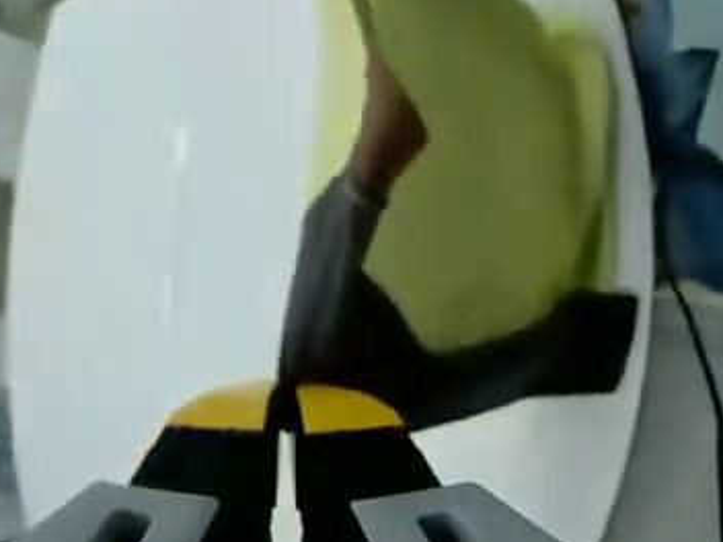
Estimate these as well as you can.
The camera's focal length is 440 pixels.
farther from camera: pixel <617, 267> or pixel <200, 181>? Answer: Pixel <200, 181>.
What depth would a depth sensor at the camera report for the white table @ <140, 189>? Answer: 23 inches.
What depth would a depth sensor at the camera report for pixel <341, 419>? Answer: 4 inches.
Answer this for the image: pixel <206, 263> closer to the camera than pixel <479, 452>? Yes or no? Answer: No.
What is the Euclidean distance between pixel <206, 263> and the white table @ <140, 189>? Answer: 7 inches.
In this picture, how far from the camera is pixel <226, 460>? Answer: 3 inches.
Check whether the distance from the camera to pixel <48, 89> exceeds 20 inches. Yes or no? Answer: Yes.
